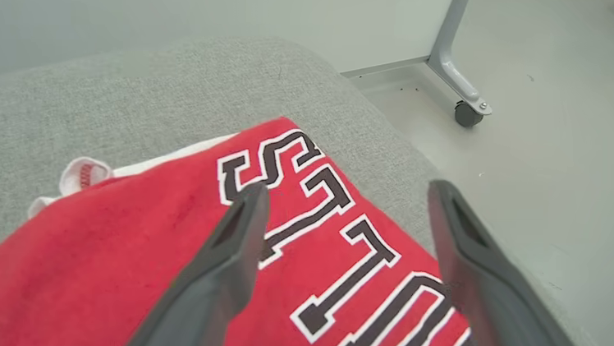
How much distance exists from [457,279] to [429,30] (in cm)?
94.4

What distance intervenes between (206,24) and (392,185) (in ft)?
1.582

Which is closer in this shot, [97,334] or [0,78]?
[97,334]

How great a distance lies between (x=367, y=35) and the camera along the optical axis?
828 mm

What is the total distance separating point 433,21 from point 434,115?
0.701 feet

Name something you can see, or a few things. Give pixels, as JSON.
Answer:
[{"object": "jersey", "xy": [136, 295]}, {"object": "wheeled metal leg", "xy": [460, 88]}]

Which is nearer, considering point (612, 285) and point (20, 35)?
point (20, 35)

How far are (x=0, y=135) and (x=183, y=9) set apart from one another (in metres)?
0.401

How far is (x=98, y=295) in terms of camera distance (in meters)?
0.143

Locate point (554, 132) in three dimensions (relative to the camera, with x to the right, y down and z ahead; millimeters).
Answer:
(664, -108, 1044)

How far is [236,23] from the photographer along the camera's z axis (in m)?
0.652

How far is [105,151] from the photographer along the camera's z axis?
25.6 centimetres

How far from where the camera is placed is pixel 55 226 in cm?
14.5

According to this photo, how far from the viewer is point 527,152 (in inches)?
38.59

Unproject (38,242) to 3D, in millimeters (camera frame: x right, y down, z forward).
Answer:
(-90, 23, 141)

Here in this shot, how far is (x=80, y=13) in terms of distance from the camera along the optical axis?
0.532 m

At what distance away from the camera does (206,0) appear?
23.66 inches

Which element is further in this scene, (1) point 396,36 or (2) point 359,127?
(1) point 396,36
